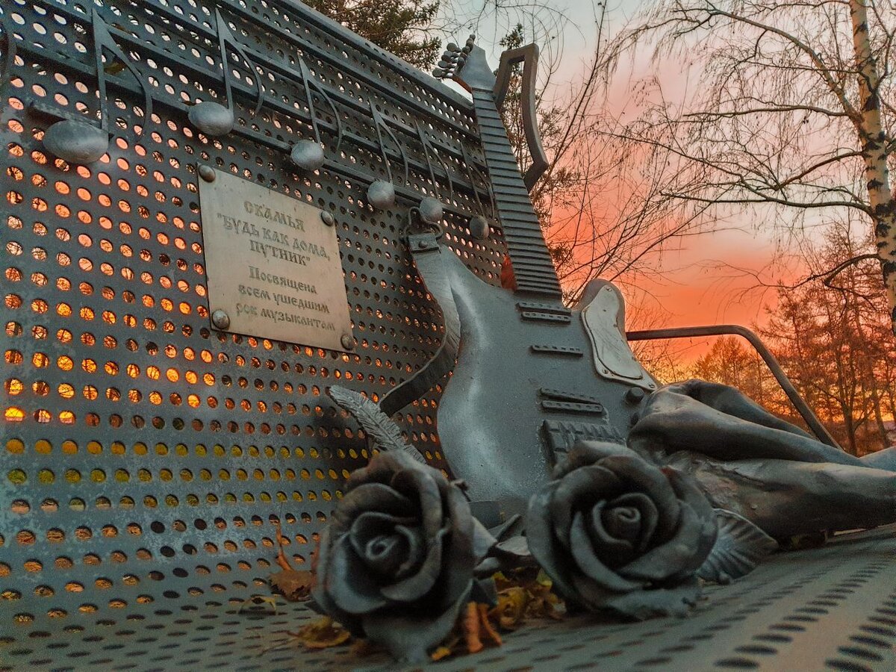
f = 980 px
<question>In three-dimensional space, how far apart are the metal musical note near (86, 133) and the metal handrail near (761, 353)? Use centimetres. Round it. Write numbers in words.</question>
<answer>one hundred twenty-seven centimetres</answer>
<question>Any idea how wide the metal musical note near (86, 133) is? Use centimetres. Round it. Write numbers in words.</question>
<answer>eleven centimetres</answer>
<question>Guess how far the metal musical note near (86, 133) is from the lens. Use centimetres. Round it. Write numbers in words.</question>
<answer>one hundred twenty-five centimetres</answer>
